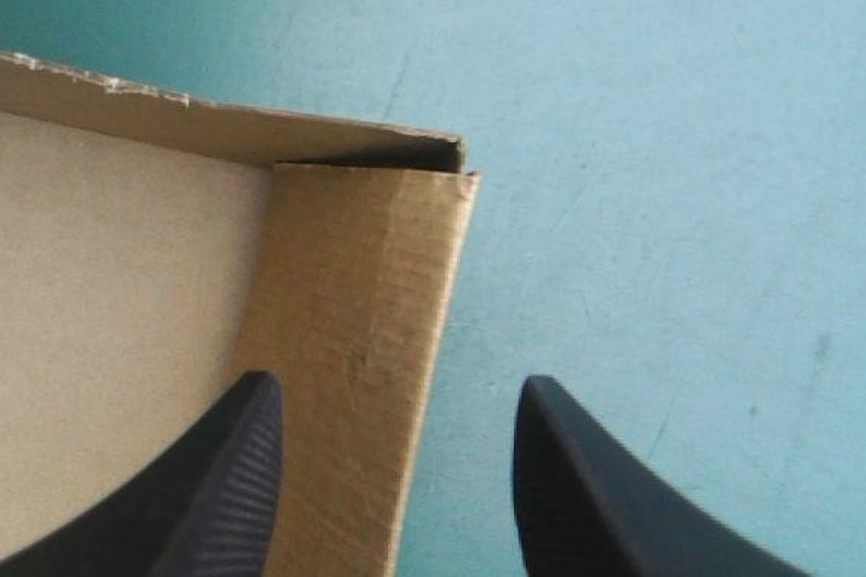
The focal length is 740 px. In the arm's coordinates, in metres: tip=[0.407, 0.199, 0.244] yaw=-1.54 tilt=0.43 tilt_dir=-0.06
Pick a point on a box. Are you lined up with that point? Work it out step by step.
Box: pixel (363, 295)
Where the gripper would land: (384, 375)
Error right in the image ~ -0.006 m
Error up in the image ~ 0.020 m
Image right, in the arm's axes = (cos(yaw), sin(yaw)) = (cos(-1.54), sin(-1.54)) = (0.031, -1.000)
Image up, in the arm's axes = (-sin(yaw), cos(yaw)) = (1.000, 0.031)
Move = error right * image right + error up * image up = -0.006 * (0.031, -1.000) + 0.020 * (1.000, 0.031) = (0.020, 0.007) m
Goal = tip + move = (0.407, 0.199) + (0.020, 0.007) = (0.427, 0.206) m
Distance to move = sqrt(0.020**2 + 0.007**2) = 0.021 m
Lined up (within 0.02 m)? 0.021 >= 0.02, so no
